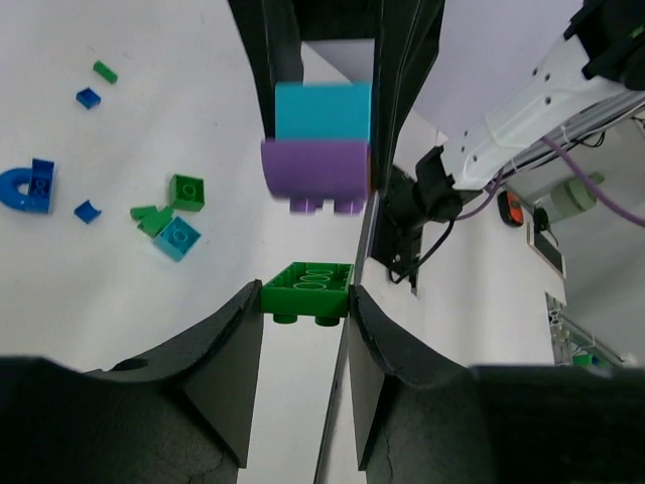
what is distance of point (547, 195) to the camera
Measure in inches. 39.2
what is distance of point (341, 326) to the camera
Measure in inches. 19.5
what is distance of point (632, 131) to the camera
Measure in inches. 31.5
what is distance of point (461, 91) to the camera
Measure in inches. 29.6
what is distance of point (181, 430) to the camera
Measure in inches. 2.4
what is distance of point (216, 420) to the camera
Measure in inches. 3.2
